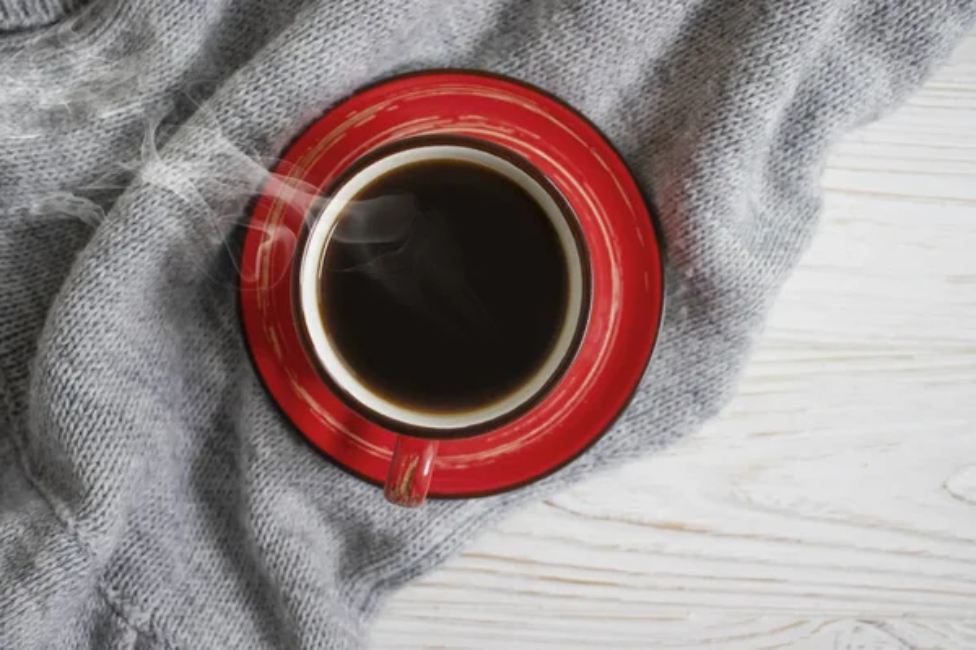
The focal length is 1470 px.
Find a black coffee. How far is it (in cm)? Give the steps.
Pixel: (444, 285)
Edges: (441, 411), (448, 161)
Apparent span = sqrt((448 - 441)**2 + (411 - 161)**2) = 250 px
Actual span ~ 8.6 cm
Distance = focal length * actual span / apparent span = 1470 * 8.6 / 250 = 50.6 cm
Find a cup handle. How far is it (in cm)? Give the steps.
Pixel: (410, 472)
Edges: (400, 504), (420, 439)
Apparent span = sqrt((420 - 400)**2 + (504 - 439)**2) = 68 px
Actual span ~ 2.2 cm
Distance = focal length * actual span / apparent span = 1470 * 2.2 / 68 = 47.6 cm
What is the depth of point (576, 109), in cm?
51.8
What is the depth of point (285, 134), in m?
0.519
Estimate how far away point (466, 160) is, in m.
0.486
